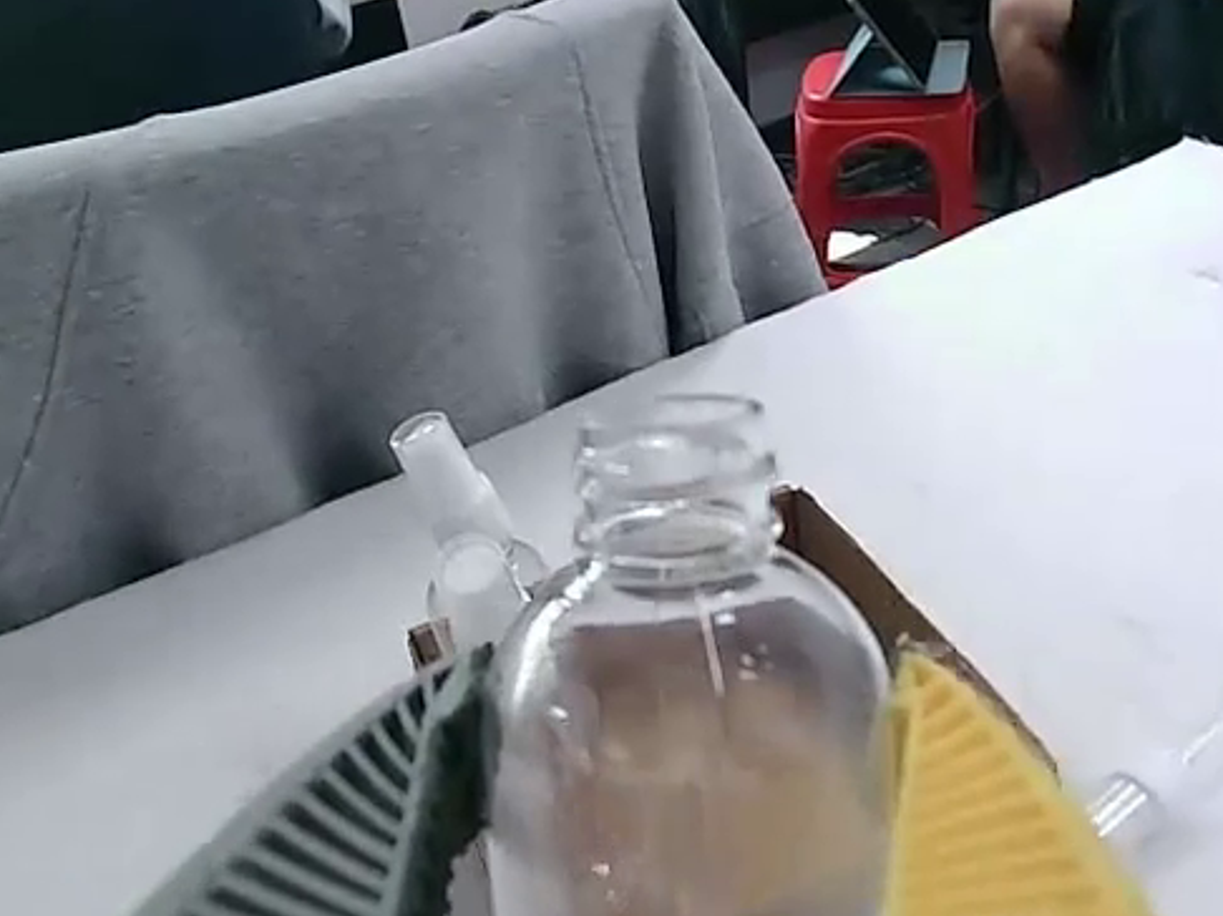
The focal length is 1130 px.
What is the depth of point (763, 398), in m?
0.562
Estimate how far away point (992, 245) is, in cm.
65.0
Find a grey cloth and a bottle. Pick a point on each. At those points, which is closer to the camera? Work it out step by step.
Grey cloth: at (106, 353), depth ≈ 45.9 cm
Bottle: at (459, 504), depth ≈ 32.6 cm
Comparison: 32.6 < 45.9
Answer: bottle
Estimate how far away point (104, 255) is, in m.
0.439
